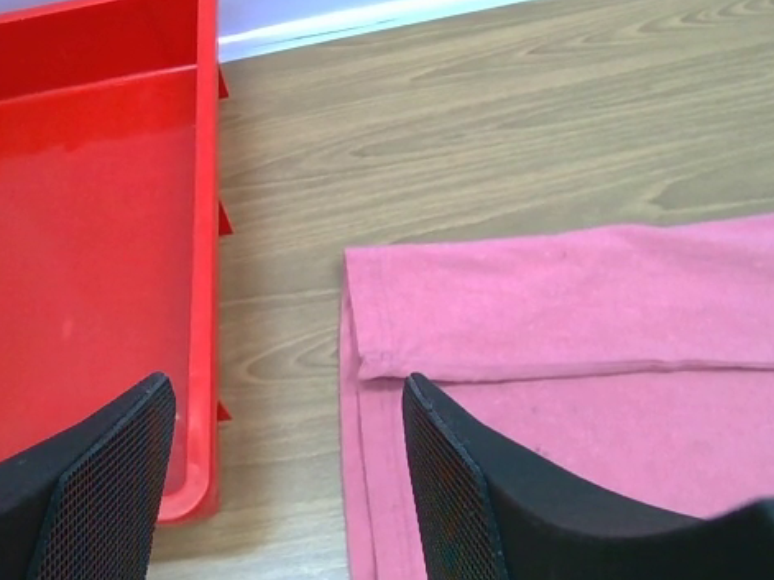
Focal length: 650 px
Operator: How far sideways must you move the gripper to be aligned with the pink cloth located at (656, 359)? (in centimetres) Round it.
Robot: right by 21 centimetres
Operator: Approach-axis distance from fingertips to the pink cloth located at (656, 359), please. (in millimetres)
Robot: 142 millimetres
